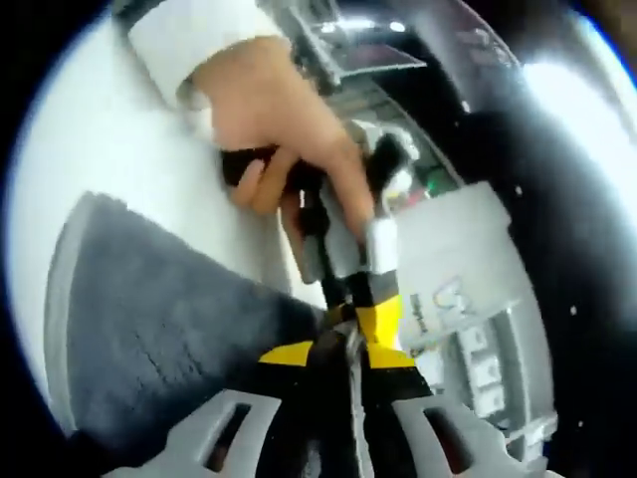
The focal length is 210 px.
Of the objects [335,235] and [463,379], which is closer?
[335,235]

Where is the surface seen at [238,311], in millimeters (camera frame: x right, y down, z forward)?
(-55, 37, 113)

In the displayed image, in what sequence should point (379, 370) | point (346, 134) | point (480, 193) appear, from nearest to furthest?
point (379, 370), point (346, 134), point (480, 193)

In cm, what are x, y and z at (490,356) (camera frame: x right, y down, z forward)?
(146.7, 99.6, 134.6)

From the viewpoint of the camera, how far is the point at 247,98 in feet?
0.299

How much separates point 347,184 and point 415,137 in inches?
173.38

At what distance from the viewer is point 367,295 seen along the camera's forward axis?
0.125 meters

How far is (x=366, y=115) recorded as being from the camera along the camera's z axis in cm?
422.0

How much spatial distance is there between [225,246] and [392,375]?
0.120m

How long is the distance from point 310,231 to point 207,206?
8.1 cm

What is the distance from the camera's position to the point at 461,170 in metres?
2.972

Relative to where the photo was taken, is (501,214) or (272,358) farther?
(501,214)

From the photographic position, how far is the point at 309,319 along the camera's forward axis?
0.620ft

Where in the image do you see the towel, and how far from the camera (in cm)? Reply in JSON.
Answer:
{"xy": [168, 329], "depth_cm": 6.8}

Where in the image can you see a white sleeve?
(198, 40)

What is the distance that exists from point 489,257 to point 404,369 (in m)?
2.789

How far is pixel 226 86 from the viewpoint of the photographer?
85 millimetres

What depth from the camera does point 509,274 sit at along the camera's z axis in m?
1.939

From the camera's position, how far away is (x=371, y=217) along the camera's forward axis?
123 millimetres
